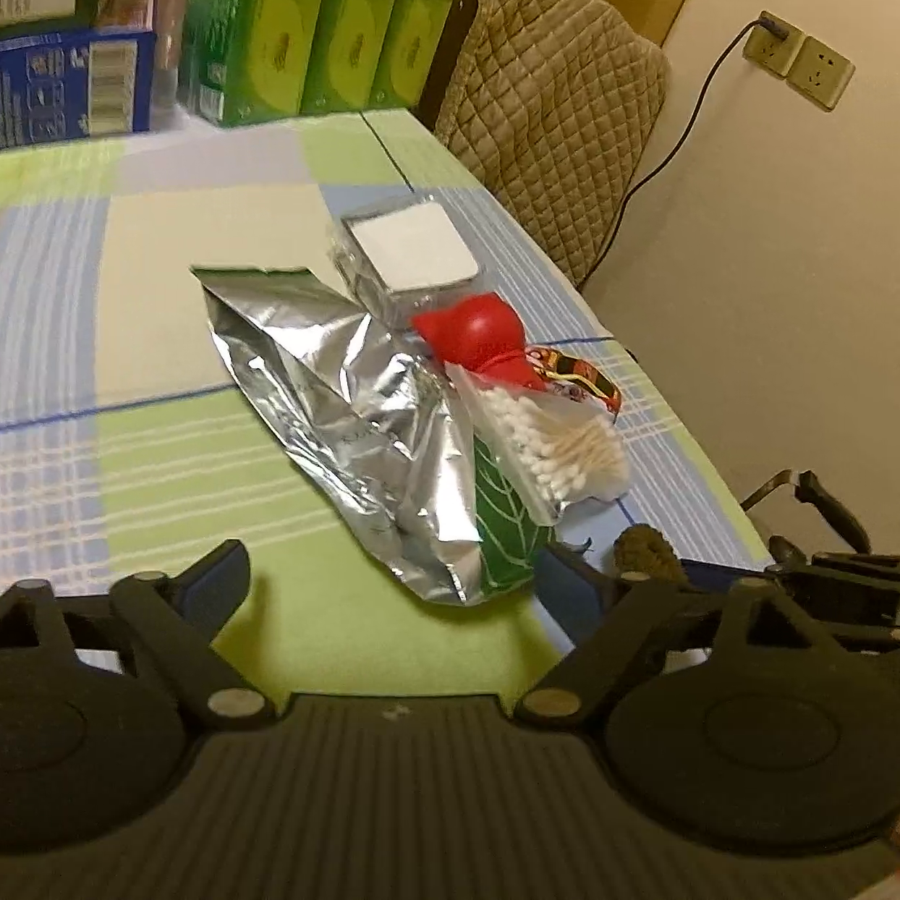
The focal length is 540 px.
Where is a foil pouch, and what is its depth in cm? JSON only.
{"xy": [367, 418], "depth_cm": 20.0}
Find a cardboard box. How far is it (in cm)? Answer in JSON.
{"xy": [355, 16], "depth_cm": 37.0}
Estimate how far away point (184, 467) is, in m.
0.198
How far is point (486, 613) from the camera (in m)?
0.194
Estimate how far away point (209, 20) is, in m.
0.320
